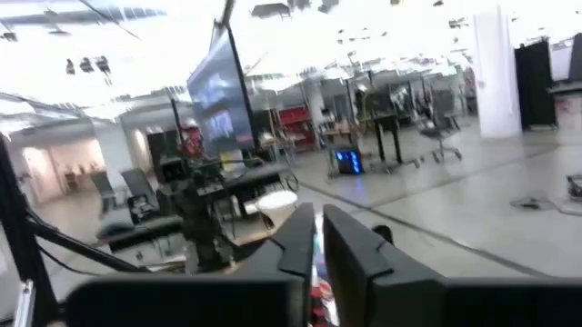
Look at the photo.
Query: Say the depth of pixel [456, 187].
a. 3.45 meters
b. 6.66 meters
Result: a
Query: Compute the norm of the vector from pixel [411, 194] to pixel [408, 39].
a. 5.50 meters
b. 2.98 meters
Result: b
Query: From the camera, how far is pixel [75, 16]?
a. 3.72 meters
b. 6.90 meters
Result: a
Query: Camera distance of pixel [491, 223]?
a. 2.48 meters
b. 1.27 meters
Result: a
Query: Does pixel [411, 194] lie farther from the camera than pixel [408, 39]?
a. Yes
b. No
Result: b
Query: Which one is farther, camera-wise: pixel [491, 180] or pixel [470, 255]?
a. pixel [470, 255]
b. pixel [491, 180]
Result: b
